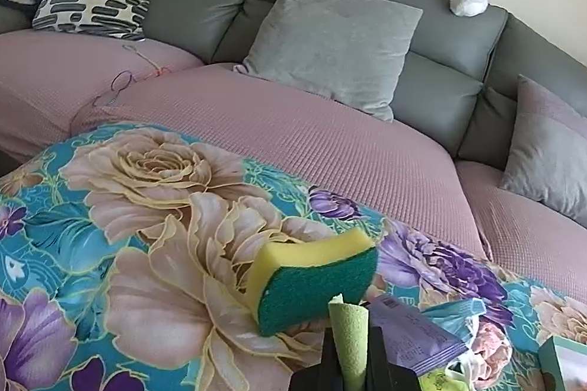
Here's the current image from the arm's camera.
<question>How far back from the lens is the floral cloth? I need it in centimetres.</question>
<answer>~20.6cm.</answer>
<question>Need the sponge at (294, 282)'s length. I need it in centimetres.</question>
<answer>~10.1cm.</answer>
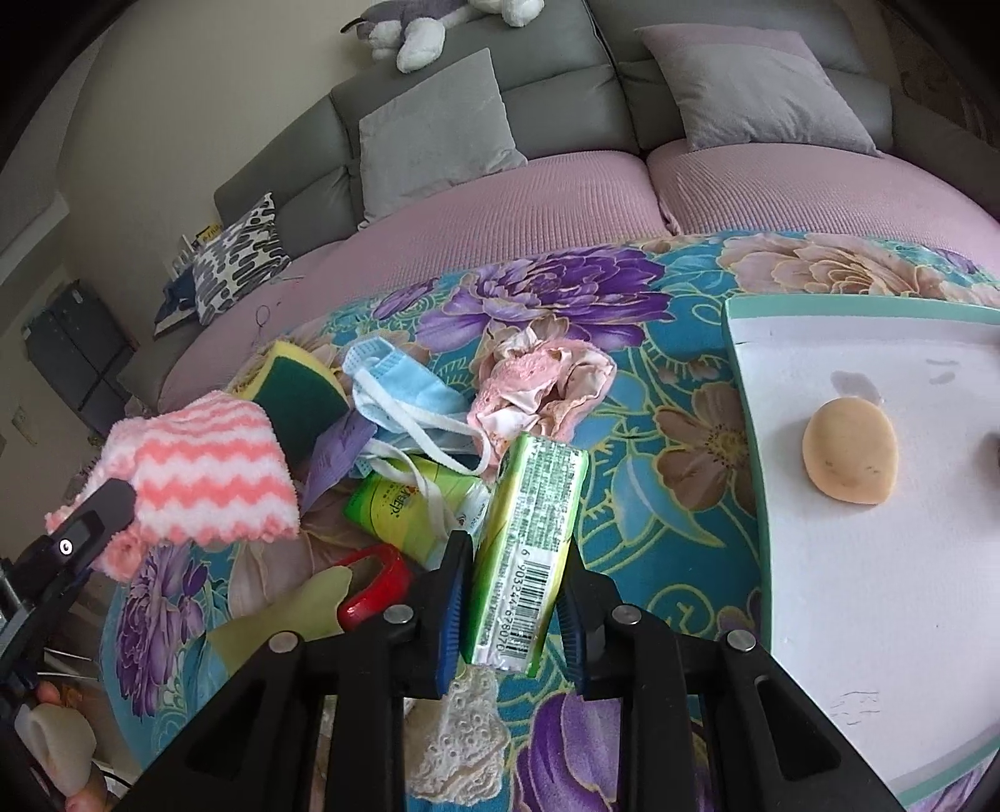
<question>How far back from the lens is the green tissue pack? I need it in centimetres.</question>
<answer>~9.2cm.</answer>
